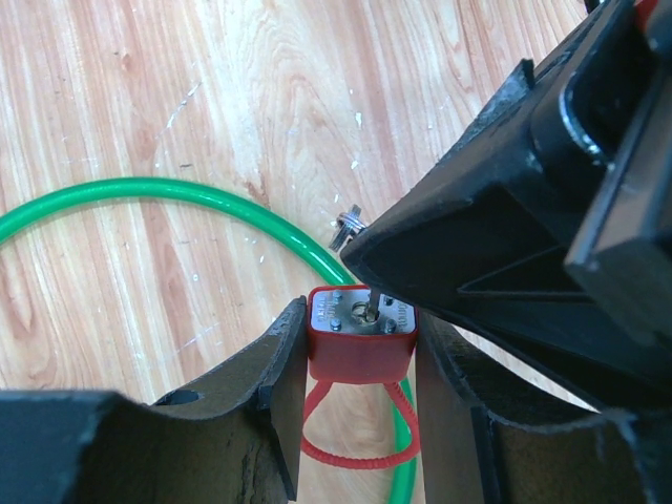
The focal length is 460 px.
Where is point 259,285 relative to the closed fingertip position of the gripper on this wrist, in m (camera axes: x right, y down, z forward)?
(-0.052, 0.000, 0.113)

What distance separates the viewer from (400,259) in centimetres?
9.9

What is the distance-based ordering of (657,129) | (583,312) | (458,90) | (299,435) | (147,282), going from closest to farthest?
(657,129)
(583,312)
(299,435)
(458,90)
(147,282)

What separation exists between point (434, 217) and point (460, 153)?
1.4cm

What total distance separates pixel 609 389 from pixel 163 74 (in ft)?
0.906

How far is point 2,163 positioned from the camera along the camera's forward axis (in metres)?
0.284

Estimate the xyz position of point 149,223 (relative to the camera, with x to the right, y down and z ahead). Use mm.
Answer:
(-107, -17, 271)

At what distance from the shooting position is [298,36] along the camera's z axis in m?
0.262

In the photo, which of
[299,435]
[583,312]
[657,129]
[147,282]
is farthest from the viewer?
[147,282]

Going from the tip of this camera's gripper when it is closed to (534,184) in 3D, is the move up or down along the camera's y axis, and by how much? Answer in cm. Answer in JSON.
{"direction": "up", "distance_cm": 2.6}

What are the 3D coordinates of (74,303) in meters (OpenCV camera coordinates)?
(-0.153, 0.031, 0.276)

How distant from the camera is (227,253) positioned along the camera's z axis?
0.265m

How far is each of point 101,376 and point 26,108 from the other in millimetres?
165

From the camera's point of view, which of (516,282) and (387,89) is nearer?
(516,282)

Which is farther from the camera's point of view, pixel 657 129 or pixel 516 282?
pixel 516 282

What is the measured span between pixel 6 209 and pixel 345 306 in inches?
9.90

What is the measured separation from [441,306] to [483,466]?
1.90 inches

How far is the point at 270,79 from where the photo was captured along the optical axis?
264 mm

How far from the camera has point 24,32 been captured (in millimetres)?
284

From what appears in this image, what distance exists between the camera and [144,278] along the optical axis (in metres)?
0.271

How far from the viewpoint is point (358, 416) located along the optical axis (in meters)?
0.253

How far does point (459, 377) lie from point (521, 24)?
0.771ft

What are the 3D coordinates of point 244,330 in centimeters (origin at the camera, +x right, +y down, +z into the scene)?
(-5.2, 4.5, 26.3)

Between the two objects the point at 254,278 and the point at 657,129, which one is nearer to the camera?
the point at 657,129

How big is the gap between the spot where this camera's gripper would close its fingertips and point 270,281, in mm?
122

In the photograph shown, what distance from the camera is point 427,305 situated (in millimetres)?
107

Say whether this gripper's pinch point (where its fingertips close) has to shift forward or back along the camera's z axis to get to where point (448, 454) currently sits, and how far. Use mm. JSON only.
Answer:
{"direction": "back", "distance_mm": 66}
